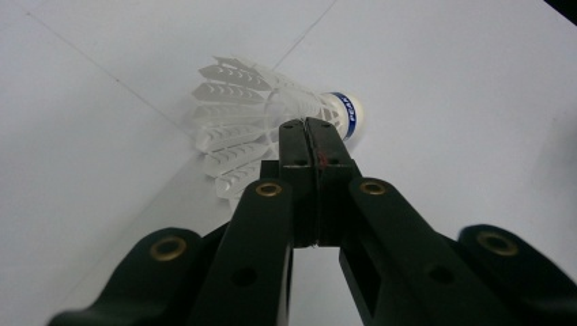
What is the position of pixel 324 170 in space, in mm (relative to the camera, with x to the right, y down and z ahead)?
(11, 2, 89)

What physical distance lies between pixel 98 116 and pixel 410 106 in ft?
0.56

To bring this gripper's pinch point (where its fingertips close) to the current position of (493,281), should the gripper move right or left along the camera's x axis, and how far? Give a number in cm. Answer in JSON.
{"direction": "right", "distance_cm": 3.3}

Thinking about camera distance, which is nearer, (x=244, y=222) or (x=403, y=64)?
(x=244, y=222)

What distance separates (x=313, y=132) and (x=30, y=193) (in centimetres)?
11.8

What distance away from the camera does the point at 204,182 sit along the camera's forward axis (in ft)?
0.46

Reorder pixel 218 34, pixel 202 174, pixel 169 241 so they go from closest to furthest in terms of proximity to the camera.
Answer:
pixel 169 241 < pixel 202 174 < pixel 218 34

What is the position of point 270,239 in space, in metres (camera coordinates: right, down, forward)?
(-0.004, 0.016, 0.063)

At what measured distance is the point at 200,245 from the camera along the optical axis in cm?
6.3

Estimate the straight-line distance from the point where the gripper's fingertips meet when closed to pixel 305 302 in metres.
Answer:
0.07

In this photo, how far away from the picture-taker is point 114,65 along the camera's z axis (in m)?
0.14

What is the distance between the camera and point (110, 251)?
0.12 meters

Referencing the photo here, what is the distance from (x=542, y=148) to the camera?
0.20 m

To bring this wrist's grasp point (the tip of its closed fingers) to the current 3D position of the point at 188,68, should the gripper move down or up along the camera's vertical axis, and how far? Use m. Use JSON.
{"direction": "up", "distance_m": 0.045}

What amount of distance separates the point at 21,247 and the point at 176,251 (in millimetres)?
99

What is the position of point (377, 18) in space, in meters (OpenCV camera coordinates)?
(0.060, -0.098, 0.199)

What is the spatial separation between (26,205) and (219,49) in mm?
113

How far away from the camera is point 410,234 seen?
63 mm

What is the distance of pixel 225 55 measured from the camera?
0.16 m

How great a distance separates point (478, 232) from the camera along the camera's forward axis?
6.5 cm

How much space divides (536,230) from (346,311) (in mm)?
138

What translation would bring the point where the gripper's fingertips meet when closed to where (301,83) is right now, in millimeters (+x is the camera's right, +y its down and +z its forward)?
(2, -41, 61)

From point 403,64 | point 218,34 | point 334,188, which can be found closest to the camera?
point 334,188

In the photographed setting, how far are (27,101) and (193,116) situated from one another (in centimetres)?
7.0

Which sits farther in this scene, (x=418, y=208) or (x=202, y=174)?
(x=418, y=208)

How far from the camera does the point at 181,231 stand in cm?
6.6

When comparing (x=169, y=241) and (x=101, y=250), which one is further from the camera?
(x=101, y=250)
